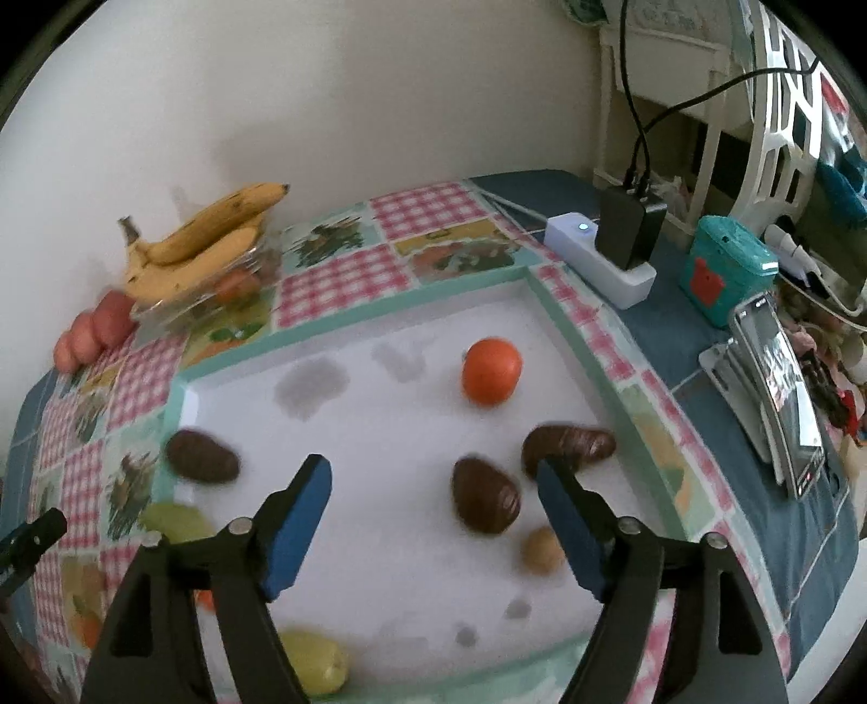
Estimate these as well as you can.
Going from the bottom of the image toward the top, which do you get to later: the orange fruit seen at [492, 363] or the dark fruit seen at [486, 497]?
The orange fruit.
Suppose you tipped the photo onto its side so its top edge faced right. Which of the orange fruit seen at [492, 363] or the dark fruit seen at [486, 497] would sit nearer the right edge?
The orange fruit.
